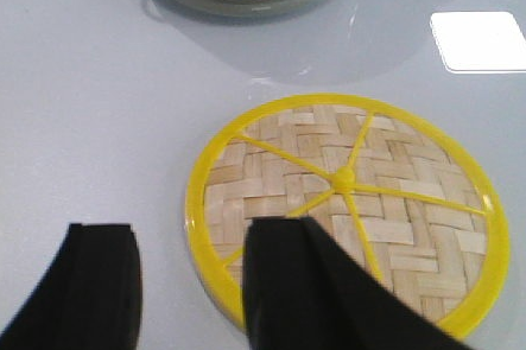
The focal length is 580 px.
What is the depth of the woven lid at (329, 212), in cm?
39.9
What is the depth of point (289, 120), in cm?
46.7
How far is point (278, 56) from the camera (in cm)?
55.5
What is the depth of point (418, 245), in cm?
38.2
